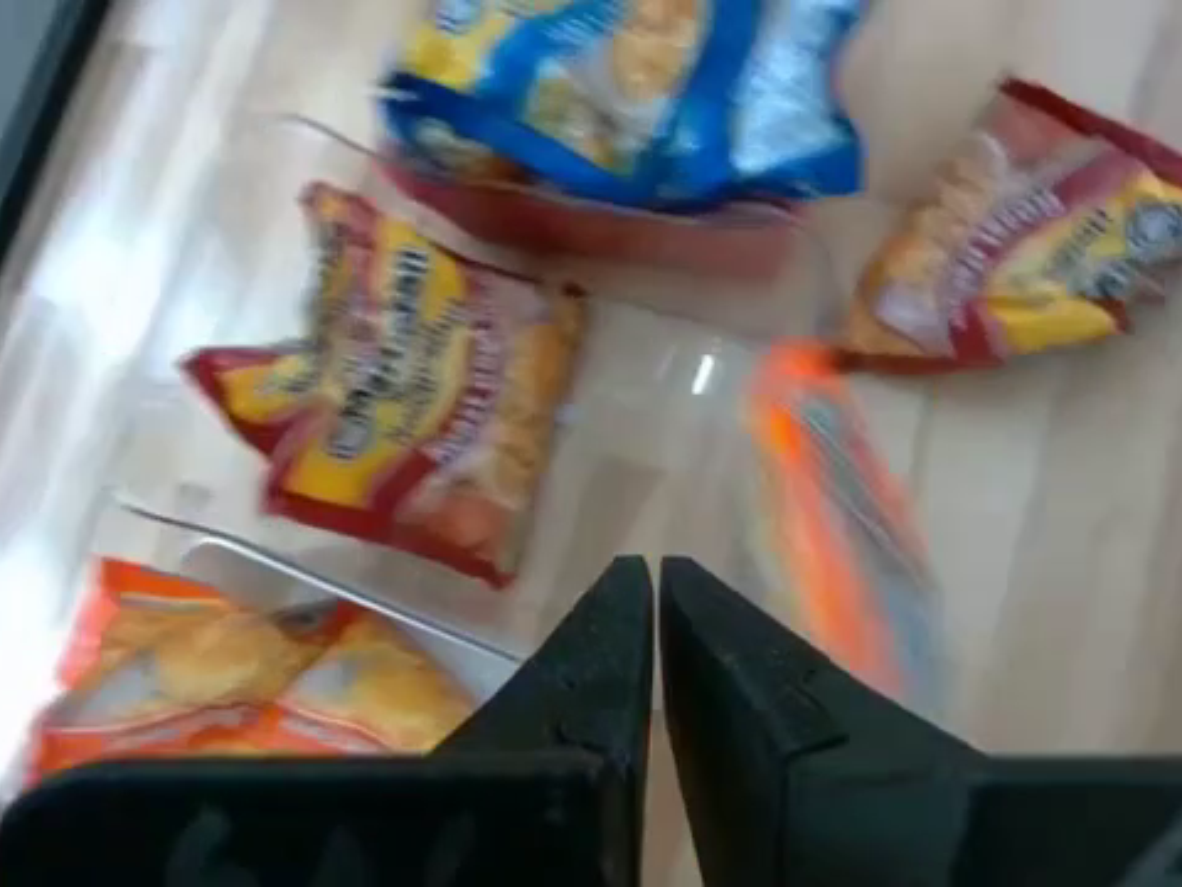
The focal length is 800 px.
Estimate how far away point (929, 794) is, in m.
0.04
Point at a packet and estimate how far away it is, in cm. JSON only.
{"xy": [1062, 225], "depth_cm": 30.0}
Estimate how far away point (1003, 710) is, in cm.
30.4
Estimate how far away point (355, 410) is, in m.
0.31
